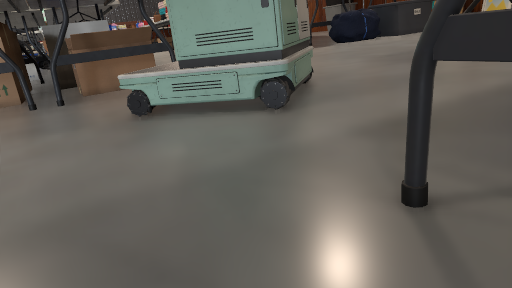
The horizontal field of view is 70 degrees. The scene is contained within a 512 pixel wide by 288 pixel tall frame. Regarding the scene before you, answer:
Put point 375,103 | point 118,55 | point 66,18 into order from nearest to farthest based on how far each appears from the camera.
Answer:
point 375,103 → point 66,18 → point 118,55

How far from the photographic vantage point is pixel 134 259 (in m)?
0.470

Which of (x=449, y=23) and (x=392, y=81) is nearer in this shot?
(x=449, y=23)

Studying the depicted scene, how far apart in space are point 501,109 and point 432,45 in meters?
0.628

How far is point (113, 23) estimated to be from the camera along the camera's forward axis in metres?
15.256

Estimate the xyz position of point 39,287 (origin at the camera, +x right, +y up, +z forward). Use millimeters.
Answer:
(-257, -170, 437)

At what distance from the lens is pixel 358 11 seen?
393.6 cm

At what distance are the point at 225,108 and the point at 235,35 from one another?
0.920 feet

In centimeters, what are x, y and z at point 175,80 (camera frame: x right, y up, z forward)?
(-27.5, 21.7, 126.0)

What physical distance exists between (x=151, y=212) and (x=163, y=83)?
770 millimetres

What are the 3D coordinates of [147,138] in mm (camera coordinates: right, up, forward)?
(-310, 16, 1053)

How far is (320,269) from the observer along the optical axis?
1.336 feet

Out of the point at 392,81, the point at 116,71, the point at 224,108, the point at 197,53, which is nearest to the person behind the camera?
the point at 197,53

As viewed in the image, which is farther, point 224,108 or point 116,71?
point 116,71

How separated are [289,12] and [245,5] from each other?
0.575 ft

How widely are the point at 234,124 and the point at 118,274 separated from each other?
0.689m

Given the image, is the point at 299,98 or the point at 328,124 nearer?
the point at 328,124

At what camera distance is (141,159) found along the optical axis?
0.870 m

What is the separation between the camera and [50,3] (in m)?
3.303

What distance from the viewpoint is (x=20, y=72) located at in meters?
1.822

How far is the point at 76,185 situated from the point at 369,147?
0.608m

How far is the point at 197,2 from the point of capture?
1.161 m

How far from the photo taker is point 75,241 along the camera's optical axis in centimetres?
53.2
